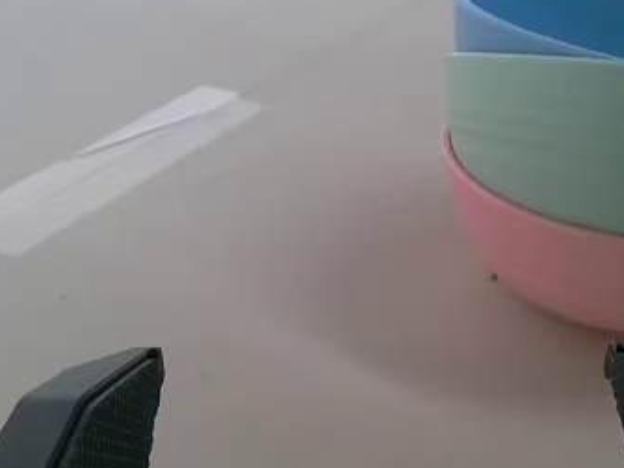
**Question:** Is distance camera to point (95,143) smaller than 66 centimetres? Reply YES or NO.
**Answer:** YES

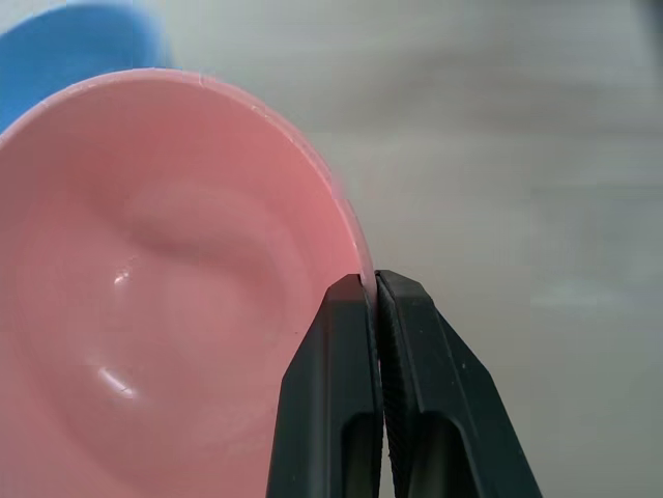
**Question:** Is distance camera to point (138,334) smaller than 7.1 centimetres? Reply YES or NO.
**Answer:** NO

